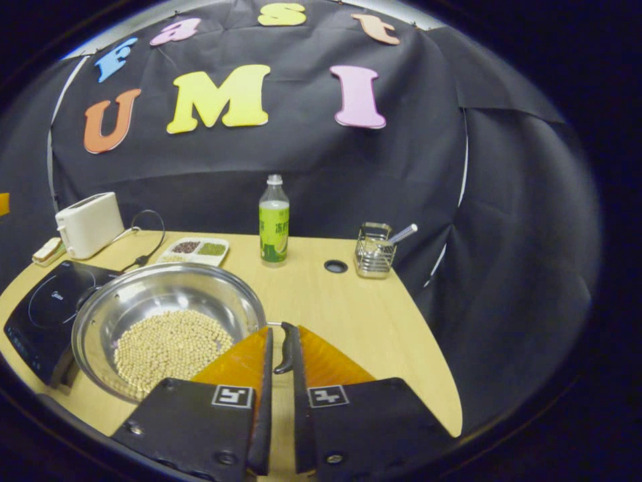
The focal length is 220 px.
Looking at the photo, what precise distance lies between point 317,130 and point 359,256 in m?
0.453

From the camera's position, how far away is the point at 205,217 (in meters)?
0.662

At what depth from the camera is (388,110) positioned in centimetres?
58.2

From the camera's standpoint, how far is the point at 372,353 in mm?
272

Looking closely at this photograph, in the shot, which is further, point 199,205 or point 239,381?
point 199,205

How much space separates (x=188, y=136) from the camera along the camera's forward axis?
1.751ft

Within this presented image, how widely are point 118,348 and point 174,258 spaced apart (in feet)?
0.951

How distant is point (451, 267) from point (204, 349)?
887mm

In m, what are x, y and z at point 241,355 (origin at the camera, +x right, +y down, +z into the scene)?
(-0.040, 0.070, 0.094)

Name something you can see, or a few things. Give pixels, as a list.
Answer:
- induction cooktop (45, 314)

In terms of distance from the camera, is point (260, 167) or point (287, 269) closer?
point (287, 269)

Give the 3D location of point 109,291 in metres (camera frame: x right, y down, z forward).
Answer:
(-0.307, 0.085, 0.192)

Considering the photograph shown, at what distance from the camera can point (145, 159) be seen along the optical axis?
516mm

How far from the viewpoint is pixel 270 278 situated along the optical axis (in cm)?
42.0

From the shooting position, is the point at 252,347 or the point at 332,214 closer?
the point at 252,347

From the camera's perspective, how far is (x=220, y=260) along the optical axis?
0.431 meters

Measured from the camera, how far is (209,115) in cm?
52.2

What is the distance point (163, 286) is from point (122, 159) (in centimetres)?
67.6
